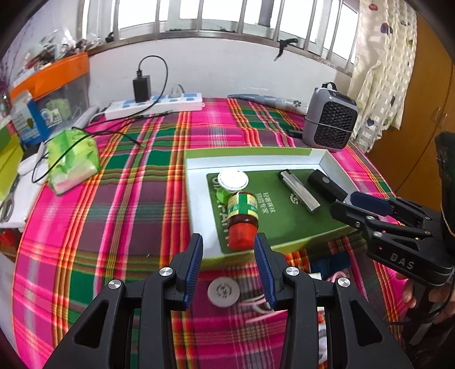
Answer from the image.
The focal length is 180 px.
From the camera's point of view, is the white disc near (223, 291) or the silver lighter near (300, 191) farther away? The silver lighter.
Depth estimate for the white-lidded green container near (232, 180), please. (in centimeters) 19.1 centimeters.
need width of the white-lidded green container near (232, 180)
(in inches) 1.6 inches.
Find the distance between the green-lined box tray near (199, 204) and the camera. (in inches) 8.0 inches.
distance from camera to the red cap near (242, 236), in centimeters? 15.2 centimeters.
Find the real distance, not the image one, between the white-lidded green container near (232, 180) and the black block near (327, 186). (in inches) 5.6 inches.
